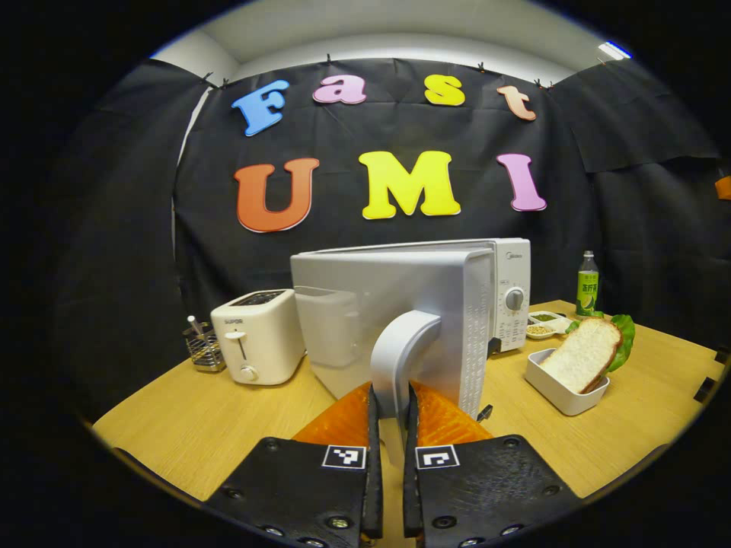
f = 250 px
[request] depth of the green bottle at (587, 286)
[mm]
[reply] Depth: 421 mm.
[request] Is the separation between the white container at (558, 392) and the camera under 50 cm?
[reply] yes
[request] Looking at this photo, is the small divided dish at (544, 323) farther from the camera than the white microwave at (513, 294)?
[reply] yes
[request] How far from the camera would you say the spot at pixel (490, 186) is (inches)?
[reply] 29.7 in or so.
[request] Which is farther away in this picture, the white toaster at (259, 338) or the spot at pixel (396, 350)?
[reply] The white toaster at (259, 338) is further.
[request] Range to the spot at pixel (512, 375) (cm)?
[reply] Around 31.1 cm.
